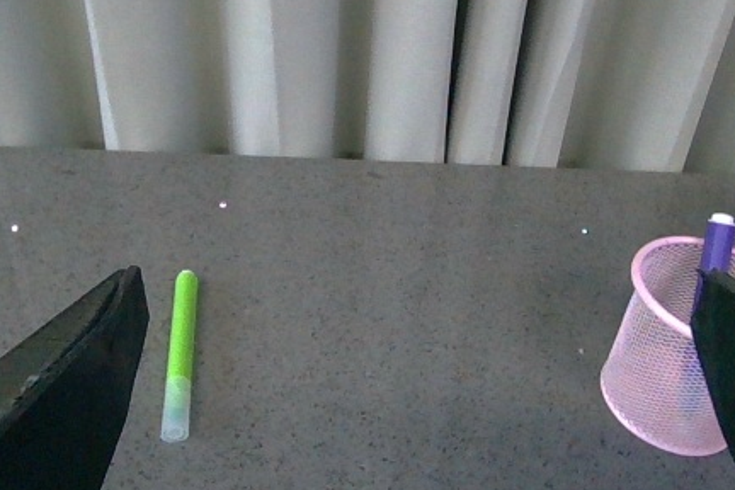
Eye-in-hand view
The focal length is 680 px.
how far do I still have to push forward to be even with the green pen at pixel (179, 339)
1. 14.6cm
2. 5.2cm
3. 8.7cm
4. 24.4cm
4
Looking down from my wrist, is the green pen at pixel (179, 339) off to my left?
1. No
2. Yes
2
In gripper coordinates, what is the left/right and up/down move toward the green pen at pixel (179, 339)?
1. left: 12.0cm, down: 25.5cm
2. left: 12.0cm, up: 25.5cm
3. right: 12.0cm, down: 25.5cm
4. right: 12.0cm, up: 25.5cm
1
